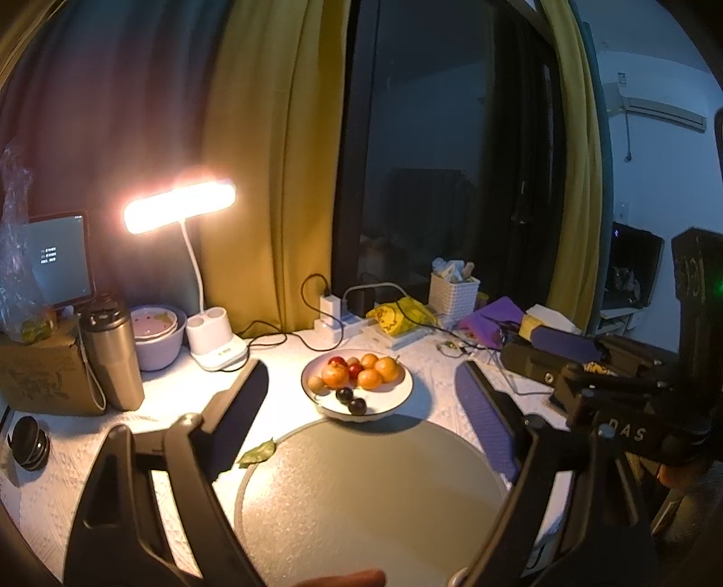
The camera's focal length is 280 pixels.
The camera is separated from the point at 369,175 by 64.0 cm.
Ranking the point at 499,192 and the green leaf at 258,453 by depth, the farther comes out as the point at 499,192.
In the real scene, the green leaf at 258,453 and the point at 141,384 are separated by 22.5 cm, point to point.
Looking through the camera, the point at 466,253 is about 100.5 cm away.
The point at 440,252 lies at a distance from the point at 325,322 of about 50.1 cm.
The point at 440,252 sits 90.5 cm from the camera.
Depth comparison of the point at 325,322 and the point at 143,145: the farther is the point at 325,322.
The point at 141,384 has a depth from the camera of 31.7 cm.
